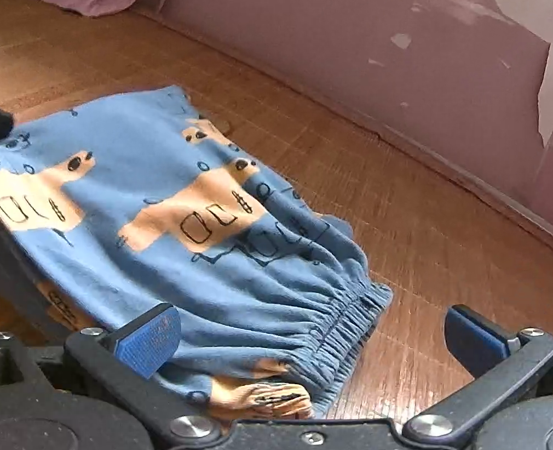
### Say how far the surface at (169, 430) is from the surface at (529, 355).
7.1cm

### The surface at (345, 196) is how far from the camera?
34.9cm

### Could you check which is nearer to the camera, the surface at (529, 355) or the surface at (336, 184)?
The surface at (529, 355)

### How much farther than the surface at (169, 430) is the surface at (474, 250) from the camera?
31.3cm

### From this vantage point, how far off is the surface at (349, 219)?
32.2cm

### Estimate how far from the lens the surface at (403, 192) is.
40.5cm

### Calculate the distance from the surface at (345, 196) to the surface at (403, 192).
9.0cm

